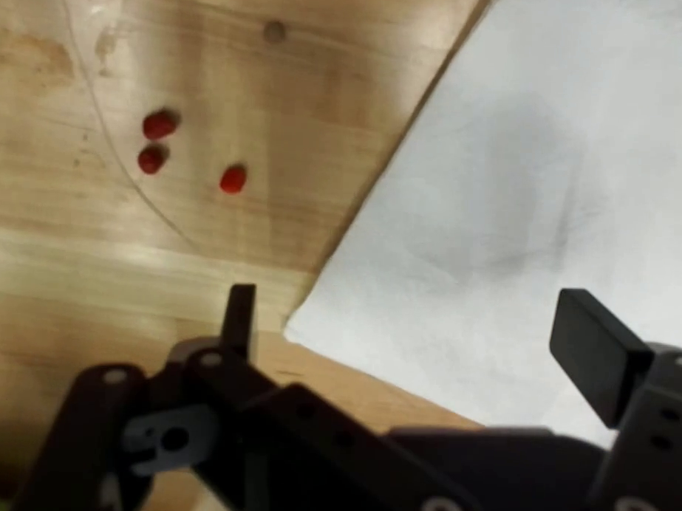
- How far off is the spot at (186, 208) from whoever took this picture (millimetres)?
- 174 millimetres
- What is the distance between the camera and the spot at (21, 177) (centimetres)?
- 16.6 centimetres
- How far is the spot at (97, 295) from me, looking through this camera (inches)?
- 7.3 inches
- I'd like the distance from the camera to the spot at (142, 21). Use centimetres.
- 14.9 centimetres
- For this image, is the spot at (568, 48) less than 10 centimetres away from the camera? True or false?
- false
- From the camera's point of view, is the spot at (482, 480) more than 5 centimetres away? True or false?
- true
